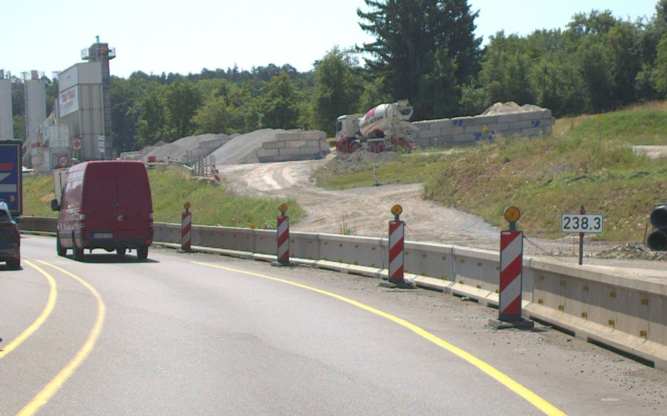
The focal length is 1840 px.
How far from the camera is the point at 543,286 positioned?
24.7 metres

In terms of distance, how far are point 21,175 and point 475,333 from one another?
5807cm

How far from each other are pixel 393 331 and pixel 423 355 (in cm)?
333

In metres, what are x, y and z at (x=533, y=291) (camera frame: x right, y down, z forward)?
(2.46, 1.02, 22.63)

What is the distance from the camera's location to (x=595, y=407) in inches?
534

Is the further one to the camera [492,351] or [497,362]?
[492,351]

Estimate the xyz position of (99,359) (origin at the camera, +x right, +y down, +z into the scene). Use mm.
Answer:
(-2237, 1437, 17534)

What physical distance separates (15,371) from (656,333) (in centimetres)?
612

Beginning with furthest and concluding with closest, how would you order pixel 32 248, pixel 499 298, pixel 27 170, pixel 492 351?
pixel 27 170
pixel 32 248
pixel 499 298
pixel 492 351

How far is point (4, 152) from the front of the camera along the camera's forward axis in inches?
3034

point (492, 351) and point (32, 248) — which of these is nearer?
point (492, 351)

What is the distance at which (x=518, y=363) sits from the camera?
679 inches

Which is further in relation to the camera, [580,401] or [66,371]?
[66,371]

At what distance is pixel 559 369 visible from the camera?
54.8 feet

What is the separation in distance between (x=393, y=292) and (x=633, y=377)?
44.9ft

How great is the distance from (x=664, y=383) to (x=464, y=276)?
15.6m

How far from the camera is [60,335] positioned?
20450 mm

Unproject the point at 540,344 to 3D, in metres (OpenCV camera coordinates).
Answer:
(2.20, 1.45, 19.55)

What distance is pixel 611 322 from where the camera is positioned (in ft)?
66.1

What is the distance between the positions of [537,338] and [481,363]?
3.15 m

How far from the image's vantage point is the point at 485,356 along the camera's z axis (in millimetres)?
18050

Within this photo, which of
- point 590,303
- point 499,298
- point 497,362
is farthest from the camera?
point 499,298

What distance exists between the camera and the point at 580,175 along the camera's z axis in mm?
78928
